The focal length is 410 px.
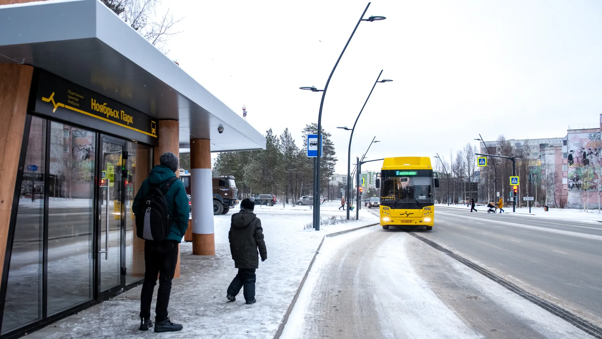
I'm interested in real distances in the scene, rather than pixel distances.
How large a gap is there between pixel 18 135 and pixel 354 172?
187 ft

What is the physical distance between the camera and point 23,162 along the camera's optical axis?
14.1 ft

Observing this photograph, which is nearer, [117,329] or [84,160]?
[117,329]

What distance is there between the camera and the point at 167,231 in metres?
4.29

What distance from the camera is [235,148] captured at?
13.6m

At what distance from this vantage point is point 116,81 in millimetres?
5199

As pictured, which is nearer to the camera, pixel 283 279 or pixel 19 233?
pixel 19 233

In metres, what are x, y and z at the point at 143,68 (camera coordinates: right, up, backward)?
(-1.81, 1.15, -4.69)

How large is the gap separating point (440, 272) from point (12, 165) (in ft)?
26.5

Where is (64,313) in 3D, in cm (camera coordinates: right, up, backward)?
(-292, -177, -504)

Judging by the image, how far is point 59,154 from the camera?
4.99m

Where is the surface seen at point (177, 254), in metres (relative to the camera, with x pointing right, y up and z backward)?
(-1.36, -0.93, -4.50)

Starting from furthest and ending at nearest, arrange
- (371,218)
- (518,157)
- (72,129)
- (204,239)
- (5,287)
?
(518,157)
(371,218)
(204,239)
(72,129)
(5,287)

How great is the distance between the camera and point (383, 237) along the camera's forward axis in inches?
674

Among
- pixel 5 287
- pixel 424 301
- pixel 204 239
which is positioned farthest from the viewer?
pixel 204 239

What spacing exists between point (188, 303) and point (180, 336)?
141 centimetres

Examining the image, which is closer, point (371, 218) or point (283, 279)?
point (283, 279)

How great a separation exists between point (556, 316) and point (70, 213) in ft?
22.0

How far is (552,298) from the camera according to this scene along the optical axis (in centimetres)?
671

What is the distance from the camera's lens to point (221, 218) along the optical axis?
23.6 m

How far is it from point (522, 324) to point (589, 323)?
90 cm

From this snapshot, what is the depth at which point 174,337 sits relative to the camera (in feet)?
14.0

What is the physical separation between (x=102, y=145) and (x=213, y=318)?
2.95 m
